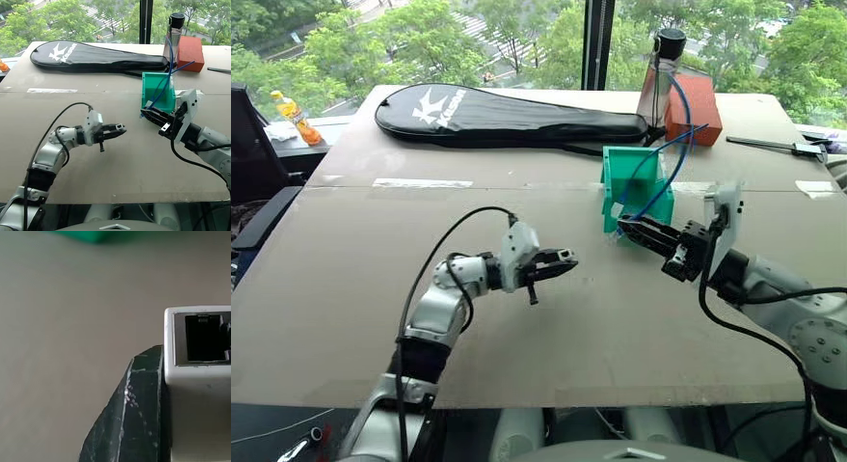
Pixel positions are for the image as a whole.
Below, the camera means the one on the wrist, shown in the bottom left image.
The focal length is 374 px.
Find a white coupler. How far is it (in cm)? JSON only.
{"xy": [207, 374], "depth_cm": 7.3}
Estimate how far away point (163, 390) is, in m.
0.071
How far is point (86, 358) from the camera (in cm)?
14.6
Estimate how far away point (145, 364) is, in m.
0.076
